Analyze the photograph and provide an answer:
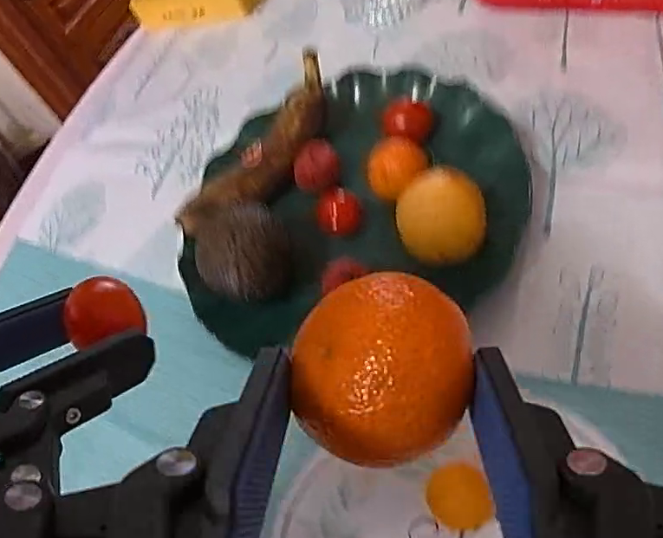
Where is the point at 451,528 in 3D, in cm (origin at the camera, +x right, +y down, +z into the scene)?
(5.5, 12.8, 23.2)

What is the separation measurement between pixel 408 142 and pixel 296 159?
8.8 cm

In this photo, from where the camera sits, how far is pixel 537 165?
32.9cm

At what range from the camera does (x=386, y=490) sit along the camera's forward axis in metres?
0.27

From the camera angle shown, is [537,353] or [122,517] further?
[537,353]

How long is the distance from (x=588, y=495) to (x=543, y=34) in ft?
1.36

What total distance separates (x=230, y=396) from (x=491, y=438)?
251 millimetres

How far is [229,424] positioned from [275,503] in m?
0.22

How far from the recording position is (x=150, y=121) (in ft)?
1.65

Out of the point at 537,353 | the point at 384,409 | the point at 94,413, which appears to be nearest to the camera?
the point at 384,409

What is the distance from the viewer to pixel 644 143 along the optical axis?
30.7 cm

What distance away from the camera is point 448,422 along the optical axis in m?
0.11

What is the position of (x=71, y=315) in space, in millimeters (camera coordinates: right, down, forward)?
(-85, 17, 159)

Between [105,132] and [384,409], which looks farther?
[105,132]

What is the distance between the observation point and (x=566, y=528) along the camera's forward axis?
6.7cm

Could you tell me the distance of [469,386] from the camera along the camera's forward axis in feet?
0.37

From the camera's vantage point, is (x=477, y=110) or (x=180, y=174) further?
(x=180, y=174)

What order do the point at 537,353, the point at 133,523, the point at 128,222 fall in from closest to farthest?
the point at 133,523 < the point at 537,353 < the point at 128,222

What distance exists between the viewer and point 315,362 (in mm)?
113

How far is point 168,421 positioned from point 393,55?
1.126 feet

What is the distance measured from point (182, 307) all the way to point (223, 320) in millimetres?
59

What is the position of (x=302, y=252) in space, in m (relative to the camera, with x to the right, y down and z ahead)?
(-0.019, -0.011, 0.351)

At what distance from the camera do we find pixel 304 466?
0.946ft
